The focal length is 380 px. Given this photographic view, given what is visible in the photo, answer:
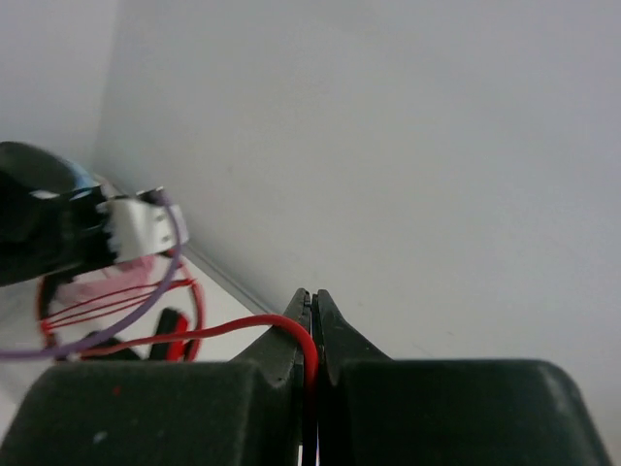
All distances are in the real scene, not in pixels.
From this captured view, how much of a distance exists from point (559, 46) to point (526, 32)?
0.05 meters

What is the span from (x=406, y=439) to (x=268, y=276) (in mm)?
845

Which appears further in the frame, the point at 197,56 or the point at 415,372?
the point at 197,56

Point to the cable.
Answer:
(232, 324)

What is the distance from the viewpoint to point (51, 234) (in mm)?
293

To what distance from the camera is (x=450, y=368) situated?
3.4 cm

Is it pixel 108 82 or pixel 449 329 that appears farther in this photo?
pixel 108 82

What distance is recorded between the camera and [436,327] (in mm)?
734

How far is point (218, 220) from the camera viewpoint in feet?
2.86

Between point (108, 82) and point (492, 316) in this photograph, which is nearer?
point (492, 316)

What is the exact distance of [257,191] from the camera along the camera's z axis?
2.637ft

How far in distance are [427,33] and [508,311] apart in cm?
48.1

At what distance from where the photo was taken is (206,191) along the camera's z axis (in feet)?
2.82

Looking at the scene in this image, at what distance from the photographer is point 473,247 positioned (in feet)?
2.15

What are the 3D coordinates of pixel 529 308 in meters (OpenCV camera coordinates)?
(0.368, 0.124, 0.650)

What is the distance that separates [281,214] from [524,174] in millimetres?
449

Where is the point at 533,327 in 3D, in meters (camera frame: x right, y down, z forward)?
(0.379, 0.160, 0.657)

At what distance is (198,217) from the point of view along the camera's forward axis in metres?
0.90
